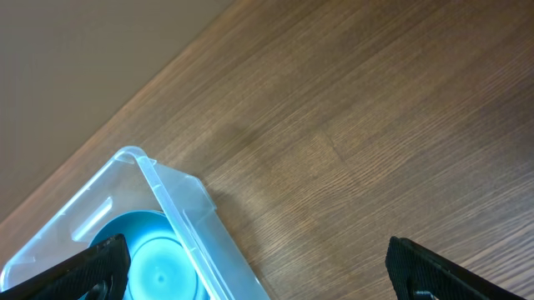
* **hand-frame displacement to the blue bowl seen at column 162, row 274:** Left 14.6 cm / down 24.8 cm / forward 19.9 cm.
